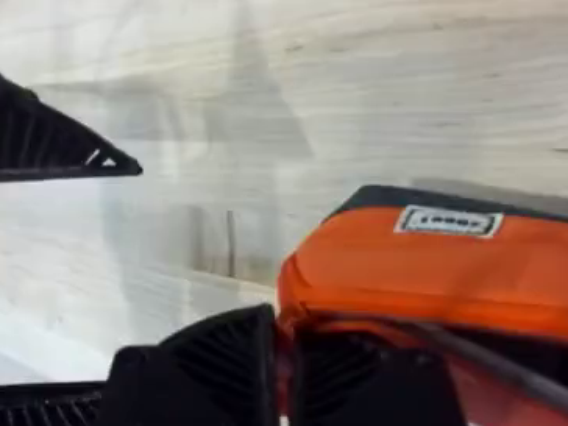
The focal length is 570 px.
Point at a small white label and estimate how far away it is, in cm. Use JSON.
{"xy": [450, 222], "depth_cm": 22.3}
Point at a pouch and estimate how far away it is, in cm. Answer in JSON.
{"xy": [550, 311], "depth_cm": 18.5}
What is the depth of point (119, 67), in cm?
44.2
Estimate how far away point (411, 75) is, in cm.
29.7
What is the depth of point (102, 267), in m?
0.484
